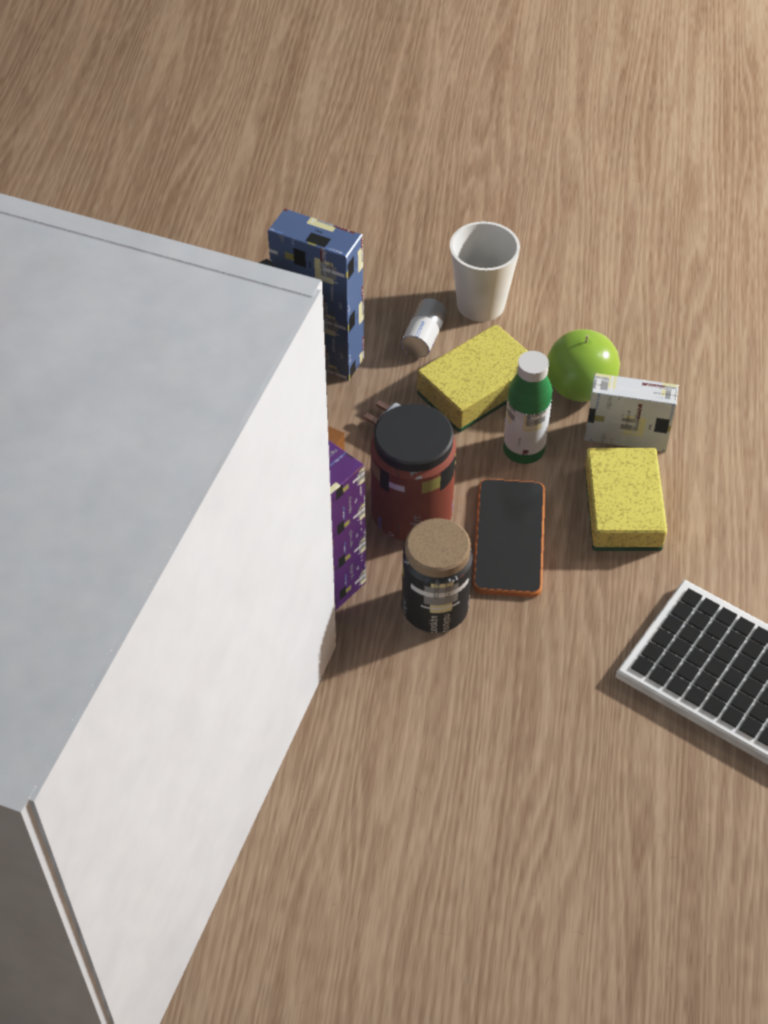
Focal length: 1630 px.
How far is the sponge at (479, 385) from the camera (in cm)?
176.2
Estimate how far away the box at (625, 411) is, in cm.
165.0
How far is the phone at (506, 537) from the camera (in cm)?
163.0
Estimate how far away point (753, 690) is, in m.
1.513
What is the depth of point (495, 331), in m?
1.763
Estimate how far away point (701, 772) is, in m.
1.480
